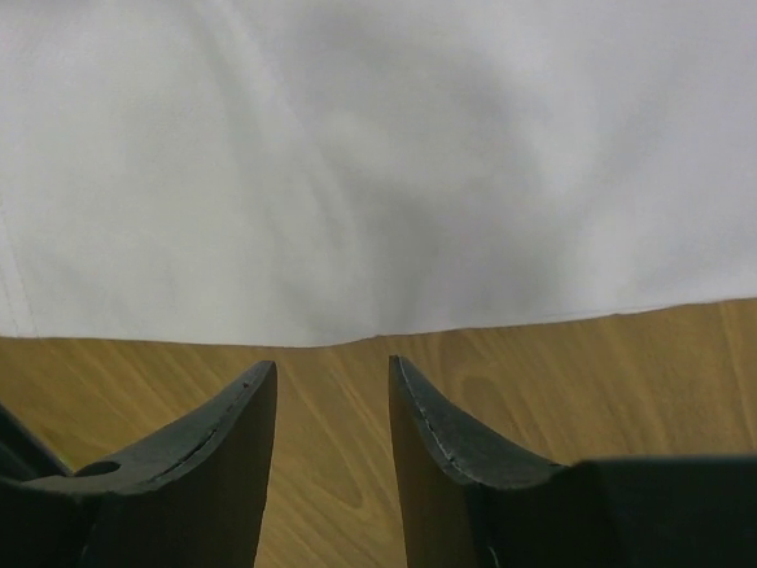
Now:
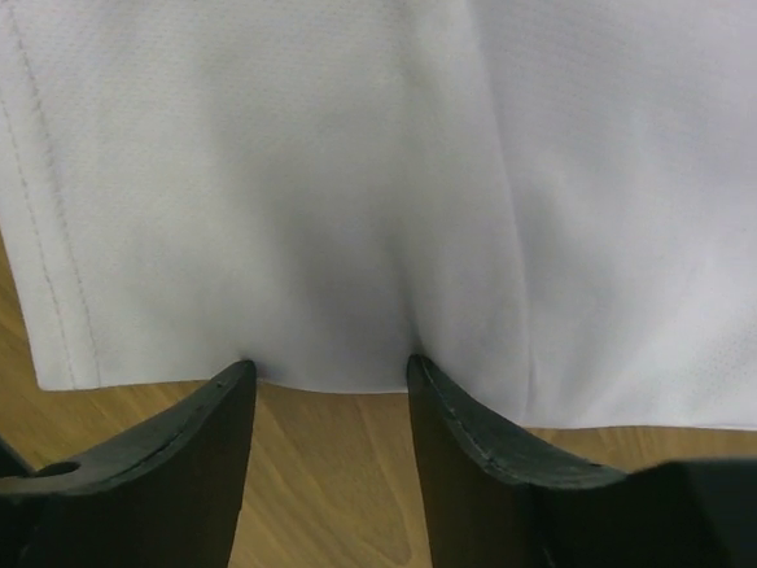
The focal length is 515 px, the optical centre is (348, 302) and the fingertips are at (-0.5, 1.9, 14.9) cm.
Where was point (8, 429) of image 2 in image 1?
[9, 399]
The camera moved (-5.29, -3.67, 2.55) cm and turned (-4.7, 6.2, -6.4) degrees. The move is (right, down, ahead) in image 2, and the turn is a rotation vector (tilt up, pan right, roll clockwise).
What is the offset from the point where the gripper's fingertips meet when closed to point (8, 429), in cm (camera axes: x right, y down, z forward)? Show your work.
Match in image 1: (9, 399)
Lens distortion: small
Corrected for the turn = (9, 399) rotated by (4.7, -6.2, 6.4) degrees = (-81, 318)
Parallax in y = 318 − 429 = -111 px
Pixels from centre = 318 − 302 = 16 px
Depth = (focal length × move down − pixels from centre × move ahead) / parallax = (515 × (-3.67) − 16 × 2.55) / (-111) = (-1890.05 − 40.8) / (-111) = -1930.85 / (-111) = 17.4 cm
Right of the camera ≈ -11.7 cm
Down from the camera ≈ 4.4 cm
Offset = (right, down, depth) − fingertips = (-11.7, 4.4, 17.4) − (-0.5, 1.9, 14.9) = (-11.2, 2.5, 2.5) cm
Would the fingertips close on that exact spot? no
